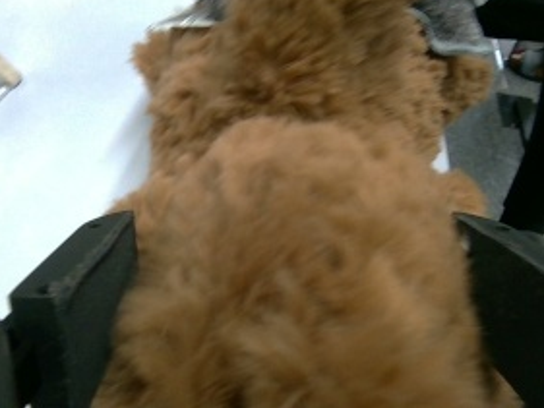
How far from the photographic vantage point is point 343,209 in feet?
0.284

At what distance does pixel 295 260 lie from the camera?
8.0cm

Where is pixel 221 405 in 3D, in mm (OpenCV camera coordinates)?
(-9, 36, 73)

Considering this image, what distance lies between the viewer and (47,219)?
0.701ft

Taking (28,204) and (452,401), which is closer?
(452,401)

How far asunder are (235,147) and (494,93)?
1551 mm

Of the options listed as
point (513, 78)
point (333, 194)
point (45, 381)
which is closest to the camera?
point (45, 381)

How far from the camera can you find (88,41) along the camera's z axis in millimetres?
311

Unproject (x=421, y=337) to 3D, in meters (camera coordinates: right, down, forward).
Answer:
(0.026, 0.023, 0.074)

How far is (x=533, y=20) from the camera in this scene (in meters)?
0.337

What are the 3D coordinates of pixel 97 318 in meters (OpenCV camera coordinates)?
(-0.032, 0.021, 0.074)

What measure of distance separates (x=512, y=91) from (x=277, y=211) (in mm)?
1611

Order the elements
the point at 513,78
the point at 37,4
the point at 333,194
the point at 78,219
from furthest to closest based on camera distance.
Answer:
the point at 513,78 → the point at 37,4 → the point at 78,219 → the point at 333,194

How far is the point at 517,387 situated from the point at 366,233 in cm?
3.9

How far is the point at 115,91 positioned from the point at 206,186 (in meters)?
0.214

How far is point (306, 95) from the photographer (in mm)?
148

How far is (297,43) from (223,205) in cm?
8.1

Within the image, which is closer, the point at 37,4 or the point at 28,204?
the point at 28,204

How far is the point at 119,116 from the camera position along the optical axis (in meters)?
0.264

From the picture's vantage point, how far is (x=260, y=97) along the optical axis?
150 millimetres

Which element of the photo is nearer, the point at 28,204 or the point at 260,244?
the point at 260,244

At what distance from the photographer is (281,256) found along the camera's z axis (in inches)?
3.20

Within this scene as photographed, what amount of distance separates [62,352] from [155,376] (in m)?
0.018
